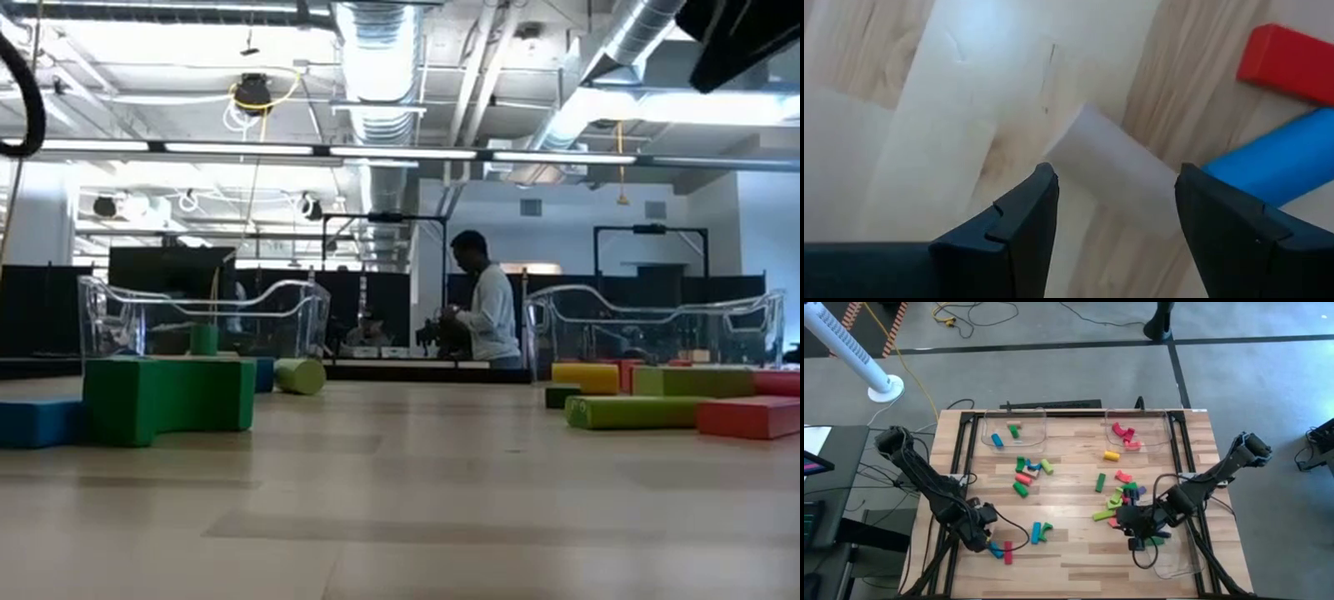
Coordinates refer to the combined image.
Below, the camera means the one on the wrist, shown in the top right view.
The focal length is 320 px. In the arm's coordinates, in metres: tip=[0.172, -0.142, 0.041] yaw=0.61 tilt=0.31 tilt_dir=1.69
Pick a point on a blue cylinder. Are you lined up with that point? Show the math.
Blue cylinder: pixel (1288, 156)
Spot straight below the gripper: (1102, 166)
Offset right in the picture: about 0.076 m
Offset up in the picture: about 0.004 m
Picture right, in the arm's axes = (cos(yaw), sin(yaw)) = (cos(0.61), sin(0.61)) = (0.820, 0.573)
Picture up, in the arm's axes = (-sin(yaw), cos(yaw)) = (-0.573, 0.820)
Move = offset right * picture right + offset up * picture up = 0.076 * (0.820, 0.573) + 0.004 * (-0.573, 0.820) = (0.060, 0.047) m
Target = tip + move = (0.172, -0.142) + (0.060, 0.047) = (0.232, -0.095) m
Length of the move = sqrt(0.060^2 + 0.047^2) = 0.076 m
Lined up (within 0.02 m)? 0.076 >= 0.02, so no
